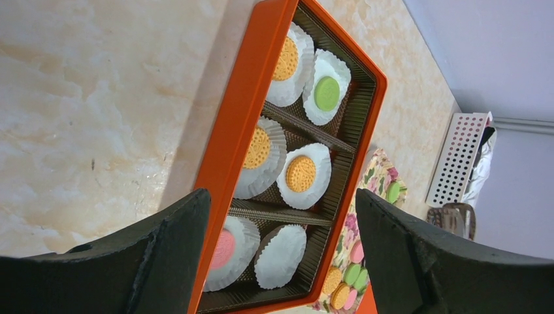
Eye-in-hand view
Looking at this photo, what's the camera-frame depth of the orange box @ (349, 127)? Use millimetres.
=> 408 millimetres.
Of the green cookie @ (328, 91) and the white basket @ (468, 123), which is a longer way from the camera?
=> The white basket.
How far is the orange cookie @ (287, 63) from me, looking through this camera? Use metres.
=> 0.313 metres.
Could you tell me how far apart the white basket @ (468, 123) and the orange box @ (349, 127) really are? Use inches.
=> 20.8 inches.
